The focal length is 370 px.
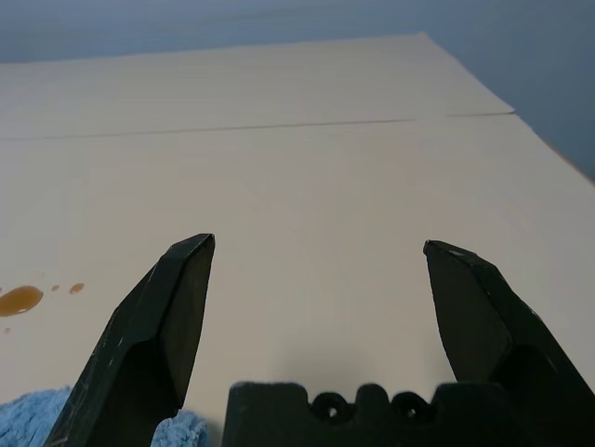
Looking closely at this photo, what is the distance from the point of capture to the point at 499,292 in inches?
3.37

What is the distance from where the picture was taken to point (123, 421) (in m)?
0.068

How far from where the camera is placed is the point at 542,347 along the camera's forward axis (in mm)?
72

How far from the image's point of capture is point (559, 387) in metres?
0.067

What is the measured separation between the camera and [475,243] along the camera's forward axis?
0.801 ft

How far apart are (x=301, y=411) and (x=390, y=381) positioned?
132 mm

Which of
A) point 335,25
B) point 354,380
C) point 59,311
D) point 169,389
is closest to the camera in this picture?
point 169,389

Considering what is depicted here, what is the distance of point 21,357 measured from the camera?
213 millimetres

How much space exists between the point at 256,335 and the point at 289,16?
2.528 ft

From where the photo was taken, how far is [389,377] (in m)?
0.174

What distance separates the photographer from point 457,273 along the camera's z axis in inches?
3.94

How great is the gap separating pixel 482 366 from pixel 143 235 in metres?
0.269

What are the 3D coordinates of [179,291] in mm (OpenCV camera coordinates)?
(-27, 17, 88)

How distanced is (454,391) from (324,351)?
0.440 ft

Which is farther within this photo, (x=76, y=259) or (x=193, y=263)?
(x=76, y=259)

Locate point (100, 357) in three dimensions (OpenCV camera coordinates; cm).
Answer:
(-3.6, 2.5, 6.9)

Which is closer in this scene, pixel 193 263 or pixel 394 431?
pixel 394 431

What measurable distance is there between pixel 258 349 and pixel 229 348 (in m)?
0.017

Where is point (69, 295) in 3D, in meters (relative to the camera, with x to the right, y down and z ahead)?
(-0.155, 0.050, 0.253)

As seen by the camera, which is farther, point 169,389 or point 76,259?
point 76,259

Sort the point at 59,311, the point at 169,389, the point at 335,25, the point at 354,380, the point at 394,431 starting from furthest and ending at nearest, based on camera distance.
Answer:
the point at 335,25 → the point at 59,311 → the point at 354,380 → the point at 169,389 → the point at 394,431

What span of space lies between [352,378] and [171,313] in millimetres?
122

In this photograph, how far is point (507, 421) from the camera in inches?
2.22
